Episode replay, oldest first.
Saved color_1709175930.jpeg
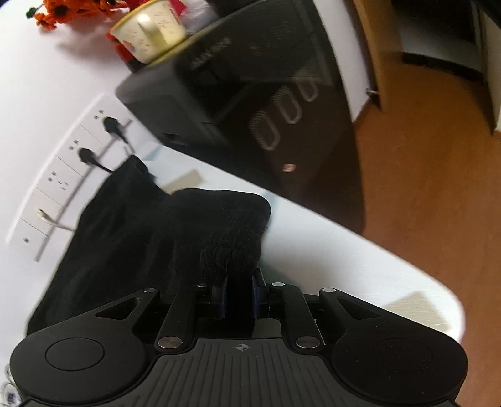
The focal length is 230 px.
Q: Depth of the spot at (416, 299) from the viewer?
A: ~139 millimetres
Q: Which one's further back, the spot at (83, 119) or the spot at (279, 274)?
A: The spot at (83, 119)
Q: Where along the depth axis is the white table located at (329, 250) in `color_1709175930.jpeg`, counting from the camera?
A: ~201 millimetres
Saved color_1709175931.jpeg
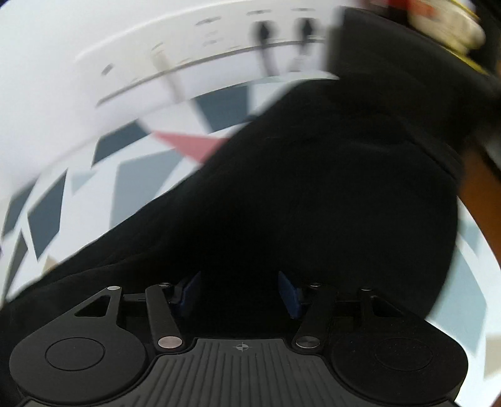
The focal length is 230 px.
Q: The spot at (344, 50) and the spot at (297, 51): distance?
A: ~94 millimetres
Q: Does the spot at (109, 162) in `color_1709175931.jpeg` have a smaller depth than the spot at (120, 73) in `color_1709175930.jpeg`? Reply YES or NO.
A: YES
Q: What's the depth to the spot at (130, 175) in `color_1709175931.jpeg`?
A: ~287 millimetres
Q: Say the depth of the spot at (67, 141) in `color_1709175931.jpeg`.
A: ~365 millimetres
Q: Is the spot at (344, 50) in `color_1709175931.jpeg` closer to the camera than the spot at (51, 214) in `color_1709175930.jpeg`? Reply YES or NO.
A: YES
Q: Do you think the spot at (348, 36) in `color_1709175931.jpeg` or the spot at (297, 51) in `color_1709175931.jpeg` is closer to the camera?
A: The spot at (348, 36) in `color_1709175931.jpeg`
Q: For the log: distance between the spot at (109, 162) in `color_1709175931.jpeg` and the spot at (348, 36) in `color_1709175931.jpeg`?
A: ~442 millimetres
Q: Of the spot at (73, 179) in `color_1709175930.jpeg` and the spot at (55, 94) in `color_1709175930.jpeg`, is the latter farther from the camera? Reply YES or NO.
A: NO
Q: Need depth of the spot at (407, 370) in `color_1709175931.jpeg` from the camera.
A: ~38 millimetres
